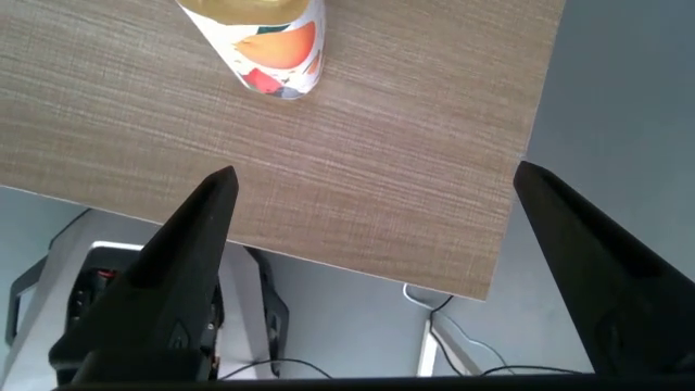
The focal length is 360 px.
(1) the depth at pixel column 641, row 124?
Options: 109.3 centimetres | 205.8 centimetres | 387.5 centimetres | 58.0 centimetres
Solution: 109.3 centimetres
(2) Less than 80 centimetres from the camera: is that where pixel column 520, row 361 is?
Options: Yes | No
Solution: No
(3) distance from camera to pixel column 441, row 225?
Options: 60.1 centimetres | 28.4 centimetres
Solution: 28.4 centimetres
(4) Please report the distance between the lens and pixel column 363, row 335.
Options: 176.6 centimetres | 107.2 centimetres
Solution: 107.2 centimetres
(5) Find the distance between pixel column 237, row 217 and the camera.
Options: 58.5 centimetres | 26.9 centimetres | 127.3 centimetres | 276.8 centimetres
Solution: 26.9 centimetres
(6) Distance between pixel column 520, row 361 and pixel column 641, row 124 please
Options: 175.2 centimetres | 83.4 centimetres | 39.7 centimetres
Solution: 83.4 centimetres
